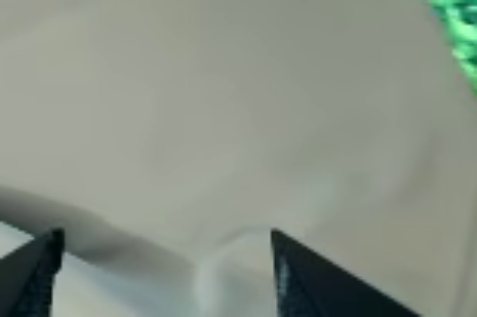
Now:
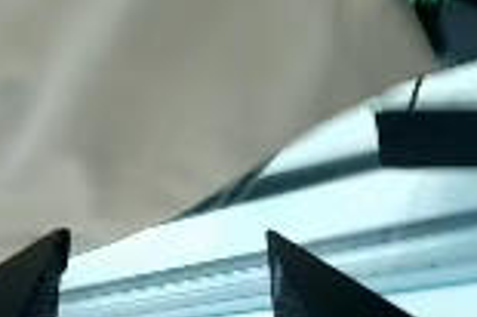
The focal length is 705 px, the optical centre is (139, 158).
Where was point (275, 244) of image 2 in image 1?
on the gripper
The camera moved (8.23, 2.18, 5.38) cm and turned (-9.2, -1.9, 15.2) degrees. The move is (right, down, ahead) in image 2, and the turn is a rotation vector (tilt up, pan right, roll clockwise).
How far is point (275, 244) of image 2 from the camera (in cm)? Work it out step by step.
In image 1: it moves with the camera, so can't triangulate
Depth by eye ≈ 15.9 cm
